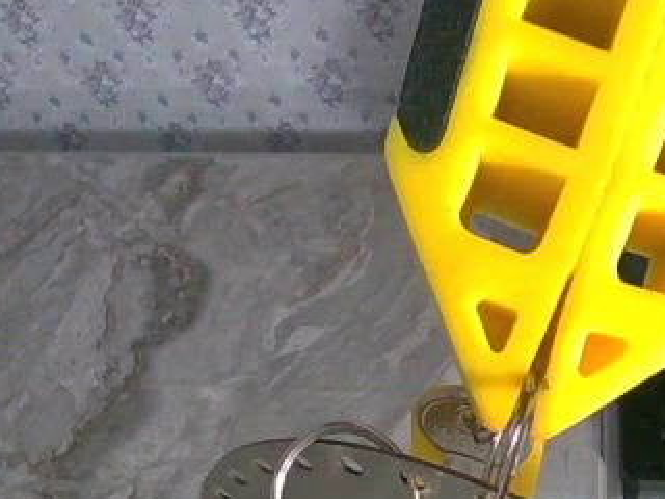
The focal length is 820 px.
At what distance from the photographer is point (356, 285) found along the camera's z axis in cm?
60.0

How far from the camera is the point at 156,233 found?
0.69m

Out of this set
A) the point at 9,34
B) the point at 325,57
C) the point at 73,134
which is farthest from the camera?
the point at 73,134

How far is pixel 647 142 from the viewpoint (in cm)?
8.6

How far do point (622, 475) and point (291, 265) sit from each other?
0.976ft

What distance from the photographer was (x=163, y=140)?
2.901ft

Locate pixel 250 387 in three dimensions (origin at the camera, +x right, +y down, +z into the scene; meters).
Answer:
(-0.051, 0.089, 0.537)

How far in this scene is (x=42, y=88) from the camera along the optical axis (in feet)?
2.88

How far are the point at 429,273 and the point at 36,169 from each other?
2.507ft

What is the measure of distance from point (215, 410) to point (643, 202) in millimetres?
465

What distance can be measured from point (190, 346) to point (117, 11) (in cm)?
37.7

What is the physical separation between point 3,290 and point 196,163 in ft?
0.65

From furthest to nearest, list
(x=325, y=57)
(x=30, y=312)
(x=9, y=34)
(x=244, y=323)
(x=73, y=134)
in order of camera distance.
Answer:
(x=73, y=134), (x=9, y=34), (x=325, y=57), (x=30, y=312), (x=244, y=323)

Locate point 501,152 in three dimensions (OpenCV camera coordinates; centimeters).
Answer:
(1.9, -1.1, 9.0)

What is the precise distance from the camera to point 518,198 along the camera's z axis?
97mm

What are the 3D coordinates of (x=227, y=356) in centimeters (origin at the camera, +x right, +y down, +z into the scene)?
(-6.9, 7.3, 56.4)

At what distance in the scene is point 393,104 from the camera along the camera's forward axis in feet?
2.59

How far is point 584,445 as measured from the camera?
1.487 ft

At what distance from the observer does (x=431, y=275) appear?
9.5 centimetres

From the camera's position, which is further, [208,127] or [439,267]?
[208,127]

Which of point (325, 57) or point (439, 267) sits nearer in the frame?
point (439, 267)

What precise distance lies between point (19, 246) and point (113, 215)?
0.07m

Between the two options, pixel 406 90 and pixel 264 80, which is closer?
pixel 406 90
